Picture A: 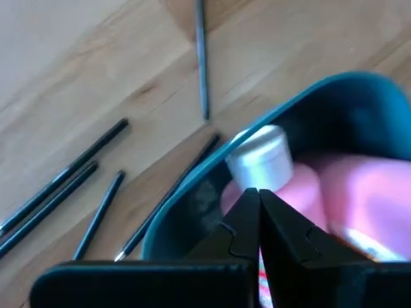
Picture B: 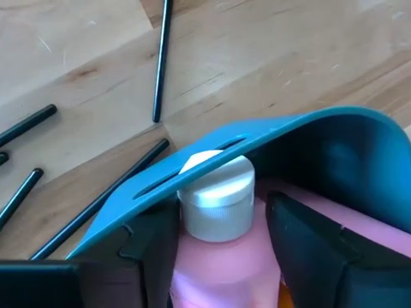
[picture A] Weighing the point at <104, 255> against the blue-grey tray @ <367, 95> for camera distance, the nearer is the blue-grey tray @ <367, 95>.
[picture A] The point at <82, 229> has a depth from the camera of 195 mm.
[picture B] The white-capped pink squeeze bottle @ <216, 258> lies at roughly 95 mm from the camera.
